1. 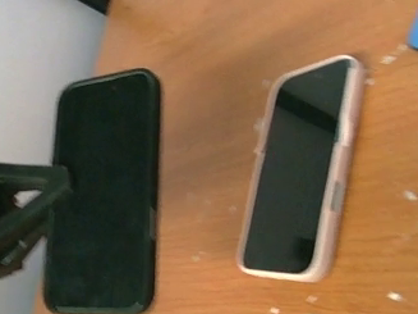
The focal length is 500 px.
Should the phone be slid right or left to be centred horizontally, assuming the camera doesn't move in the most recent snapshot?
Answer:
left
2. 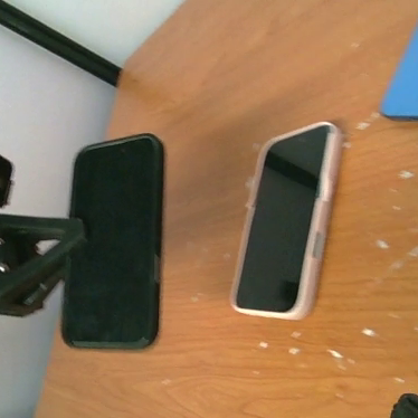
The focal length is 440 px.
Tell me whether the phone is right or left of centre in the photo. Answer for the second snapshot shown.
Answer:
right
